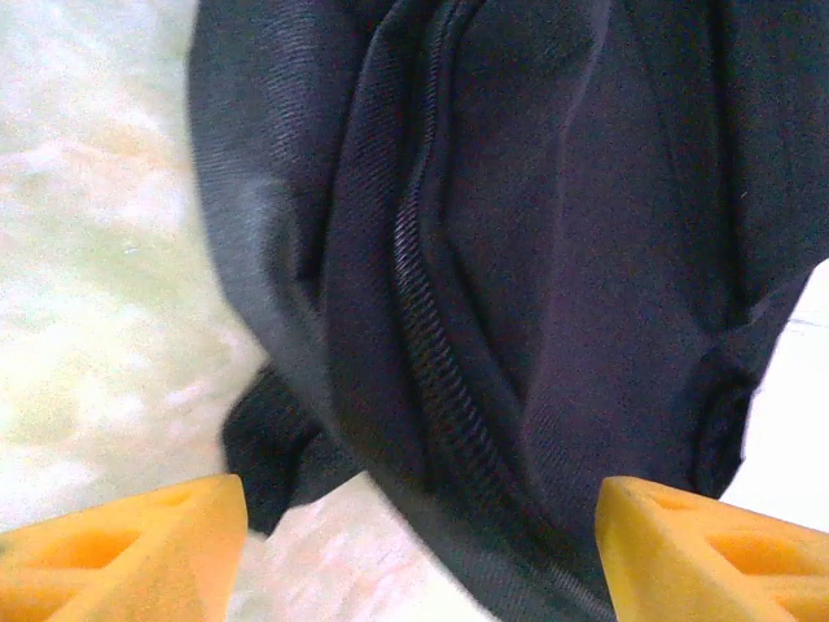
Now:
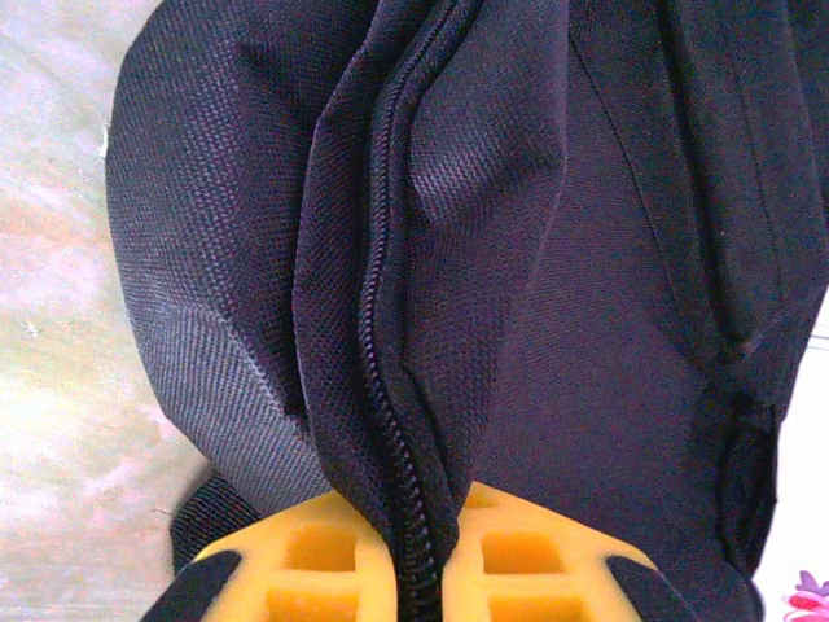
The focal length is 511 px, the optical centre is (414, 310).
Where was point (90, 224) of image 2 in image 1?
[180, 150]
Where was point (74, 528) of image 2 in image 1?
[156, 434]
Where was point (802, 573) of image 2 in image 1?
hidden
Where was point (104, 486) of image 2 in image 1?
[181, 399]
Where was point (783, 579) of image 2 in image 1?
hidden
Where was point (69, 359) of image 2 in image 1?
[158, 277]
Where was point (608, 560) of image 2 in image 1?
on the gripper
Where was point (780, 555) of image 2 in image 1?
hidden
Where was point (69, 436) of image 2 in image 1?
[155, 348]
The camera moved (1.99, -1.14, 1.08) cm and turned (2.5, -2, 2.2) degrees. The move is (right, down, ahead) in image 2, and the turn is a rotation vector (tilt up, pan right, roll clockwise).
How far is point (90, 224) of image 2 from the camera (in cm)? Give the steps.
Match in image 1: (180, 150)
Lens distortion: small
Corrected for the turn = (180, 150) rotated by (-2.5, 2, -2.2) degrees = (199, 185)
Disparity in x = 199 - 90 = 109 px
Pixels from centre = 199 - 414 = -215 px
Depth = (focal length × move right - pixels from centre × move ahead) / disparity = (511 × 1.99 - (-215) × 1.08) / 109 = (1016.89 - (-232.2)) / 109 = 1249.09 / 109 = 11.5 cm
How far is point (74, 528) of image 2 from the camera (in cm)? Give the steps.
Match in image 1: (156, 434)
Lens distortion: small
Corrected for the turn = (156, 434) rotated by (-2.5, 2, -2.2) degrees = (180, 465)
Disparity in x = 180 - 74 = 106 px
Pixels from centre = 180 - 414 = -234 px
Depth = (focal length × move right - pixels from centre × move ahead) / disparity = (511 × 1.99 - (-234) × 1.08) / 106 = (1016.89 - (-252.72)) / 106 = 1269.61 / 106 = 12.0 cm
